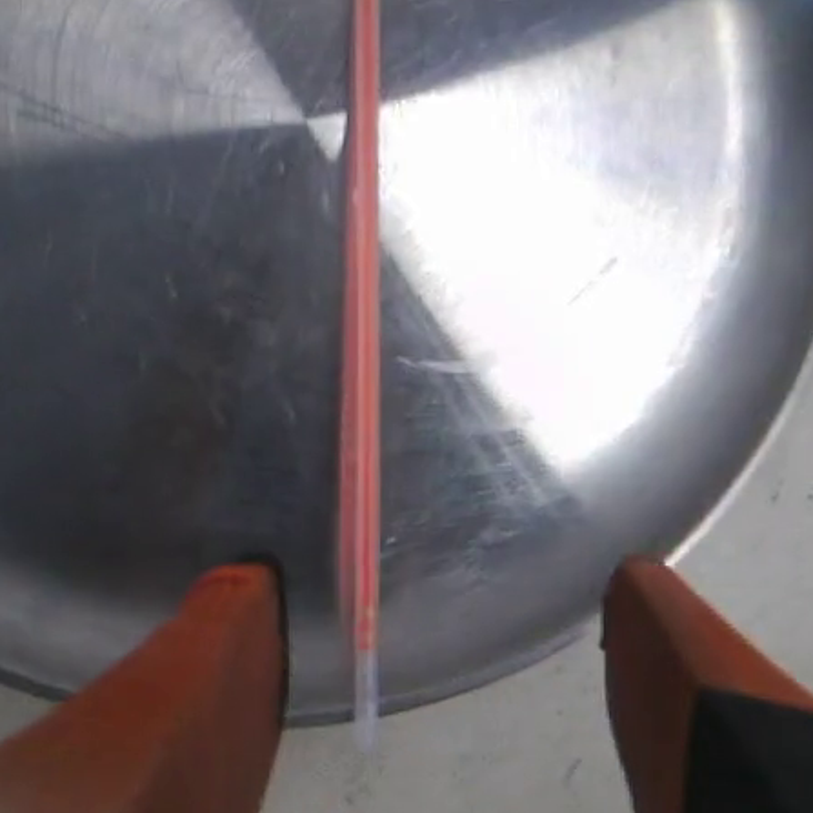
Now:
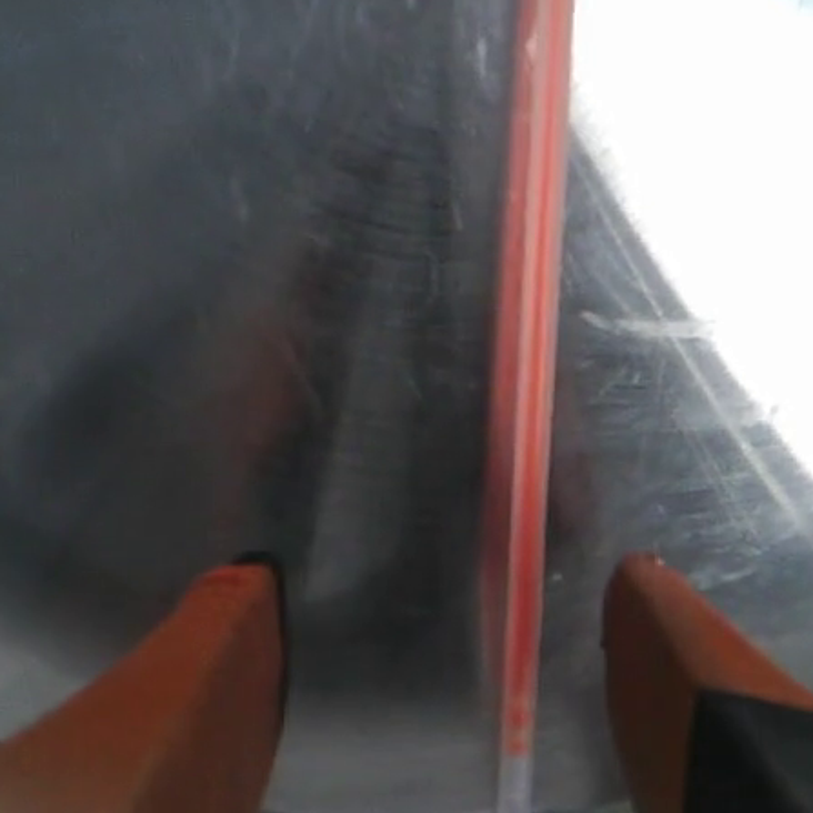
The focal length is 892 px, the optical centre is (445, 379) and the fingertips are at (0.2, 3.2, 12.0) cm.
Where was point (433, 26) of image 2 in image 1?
[295, 184]
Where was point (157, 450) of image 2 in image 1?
[110, 453]
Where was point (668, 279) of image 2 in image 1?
[450, 335]
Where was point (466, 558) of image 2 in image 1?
[328, 527]
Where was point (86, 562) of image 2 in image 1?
[59, 534]
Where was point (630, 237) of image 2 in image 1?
[424, 309]
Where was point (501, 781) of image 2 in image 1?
[356, 671]
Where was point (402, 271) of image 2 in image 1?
[278, 333]
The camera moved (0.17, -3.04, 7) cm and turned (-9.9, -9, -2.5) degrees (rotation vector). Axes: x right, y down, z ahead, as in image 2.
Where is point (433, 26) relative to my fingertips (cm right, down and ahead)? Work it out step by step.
Same point in image 1: (295, 184)
Lens distortion: small
Without the rotation = (295, 184) rotated by (9.9, 9, 2.5) degrees = (445, 14)
Parallax in x = 445 - 433 = 12 px
Pixels from centre = 445 - 445 = 0 px
Depth = (focal length × move right - pixels from centre × move ahead) / parallax = (892 × 0.17 - 0 × 7) / 12 = (151.64 - 0) / 12 = 151.64 / 12 = 12.6 cm
Right of the camera = (x - centre x) × depth / focal length = (433 - 445) × 12.6 / 892 = -0.2 cm
Down from the camera = (y - centre y) × depth / focal length = (26 - 379) × 12.6 / 892 = -5.0 cm
Offset = (right, down, depth) - fingertips = (-0.2, -5.0, 12.6) - (0.2, 3.2, 12.0) = (-0.4, -8.2, 0.6) cm
Would the fingertips close on that exact spot? no
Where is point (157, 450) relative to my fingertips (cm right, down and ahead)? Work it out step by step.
Same point in image 1: (110, 453)
Lens distortion: small
Without the rotation = (110, 453) rotated by (9.9, 9, 2.5) degrees = (262, 287)
Parallax in y = 287 - 450 = -163 px
Pixels from centre = 287 - 379 = -92 px
Depth = (focal length × move down - pixels from centre × move ahead) / parallax = (892 × (-3.04) - (-92) × 7) / (-163) = (-2711.68 - (-644)) / (-163) = -2067.68 / (-163) = 12.7 cm
Right of the camera = (x - centre x) × depth / focal length = (157 - 445) × 12.7 / 892 = -4.1 cm
Down from the camera = (y - centre y) × depth / focal length = (450 - 379) × 12.7 / 892 = 1.0 cm
Offset = (right, down, depth) - fingertips = (-4.1, 1.0, 12.7) - (0.2, 3.2, 12.0) = (-4.3, -2.2, 0.7) cm
Would the fingertips close on that exact spot? maybe
